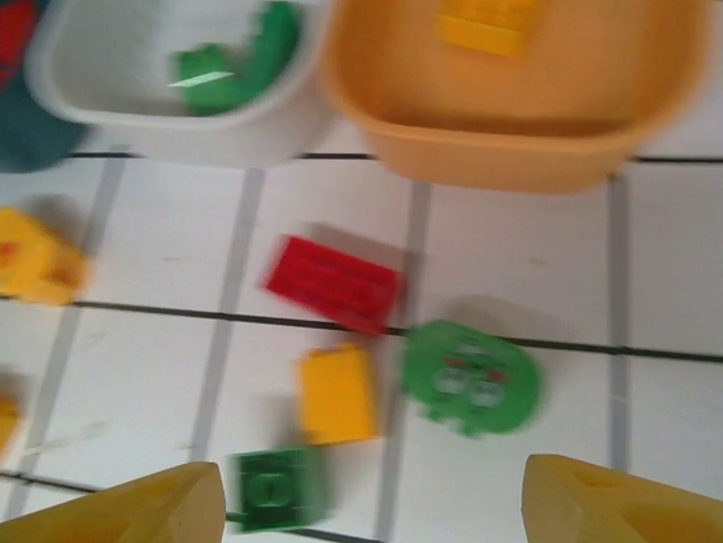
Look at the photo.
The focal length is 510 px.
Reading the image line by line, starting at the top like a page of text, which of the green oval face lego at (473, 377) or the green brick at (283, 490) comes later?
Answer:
the green brick
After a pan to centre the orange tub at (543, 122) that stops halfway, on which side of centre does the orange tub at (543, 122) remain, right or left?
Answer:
right
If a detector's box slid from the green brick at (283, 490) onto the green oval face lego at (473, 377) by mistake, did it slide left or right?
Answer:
right
